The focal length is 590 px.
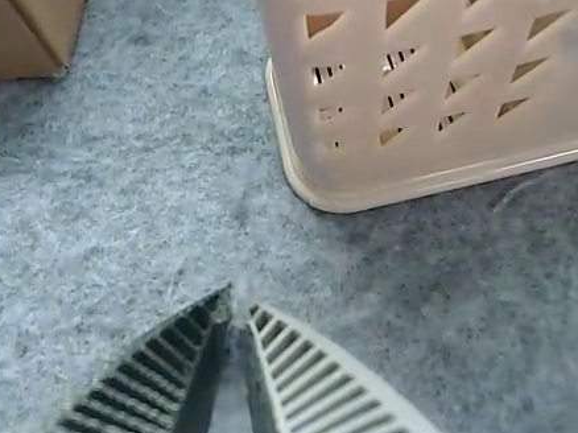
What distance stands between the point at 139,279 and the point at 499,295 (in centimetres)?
10.7

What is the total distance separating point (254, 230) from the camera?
0.617 ft

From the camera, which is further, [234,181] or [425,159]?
[234,181]

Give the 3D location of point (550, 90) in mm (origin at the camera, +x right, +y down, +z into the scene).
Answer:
(65, -31, 151)

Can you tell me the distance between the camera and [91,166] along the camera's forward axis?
206mm

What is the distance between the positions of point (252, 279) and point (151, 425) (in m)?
0.090

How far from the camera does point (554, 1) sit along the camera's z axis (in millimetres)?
121

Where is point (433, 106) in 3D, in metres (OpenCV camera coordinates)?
(0.035, -0.027, 0.147)

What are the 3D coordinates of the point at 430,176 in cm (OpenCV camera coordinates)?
(4.2, -1.2, 17.9)

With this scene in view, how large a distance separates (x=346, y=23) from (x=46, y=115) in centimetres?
14.5

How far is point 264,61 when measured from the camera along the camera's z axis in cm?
21.6

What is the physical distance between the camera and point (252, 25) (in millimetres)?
223

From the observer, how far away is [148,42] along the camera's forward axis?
0.745 ft

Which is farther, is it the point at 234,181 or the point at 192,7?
the point at 192,7

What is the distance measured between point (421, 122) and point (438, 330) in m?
0.058

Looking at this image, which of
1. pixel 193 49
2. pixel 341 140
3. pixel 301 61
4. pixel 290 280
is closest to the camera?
pixel 301 61

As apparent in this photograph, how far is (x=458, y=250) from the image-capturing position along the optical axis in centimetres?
17.7

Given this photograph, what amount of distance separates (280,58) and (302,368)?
65 millimetres

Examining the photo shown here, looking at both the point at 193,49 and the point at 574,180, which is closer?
the point at 574,180

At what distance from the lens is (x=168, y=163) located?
0.203m

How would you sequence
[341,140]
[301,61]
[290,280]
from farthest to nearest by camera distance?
[290,280], [341,140], [301,61]

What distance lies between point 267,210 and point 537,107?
0.083 meters

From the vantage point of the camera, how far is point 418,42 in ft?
0.407
